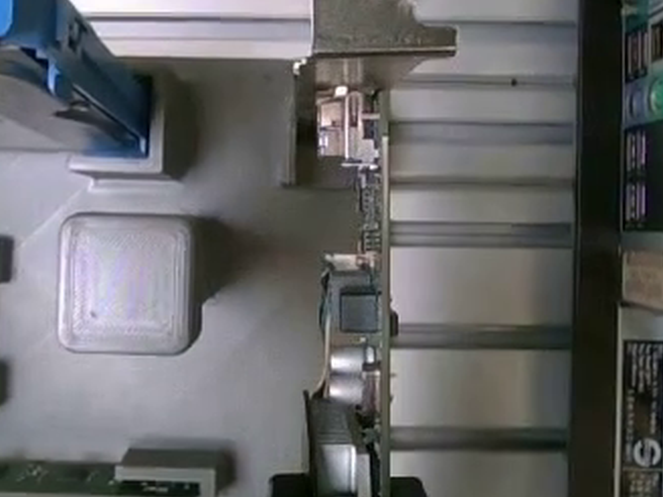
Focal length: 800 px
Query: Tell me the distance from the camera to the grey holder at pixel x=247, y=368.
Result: Approx. 297 millimeters
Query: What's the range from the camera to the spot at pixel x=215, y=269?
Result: Approx. 295 millimeters
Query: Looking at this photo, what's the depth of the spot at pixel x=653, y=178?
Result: Approx. 265 millimeters
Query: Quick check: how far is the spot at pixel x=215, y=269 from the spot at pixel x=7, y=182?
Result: Approx. 85 millimeters
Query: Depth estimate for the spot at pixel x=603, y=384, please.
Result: Approx. 293 millimeters
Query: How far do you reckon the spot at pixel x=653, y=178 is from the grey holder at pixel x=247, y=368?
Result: Approx. 155 millimeters
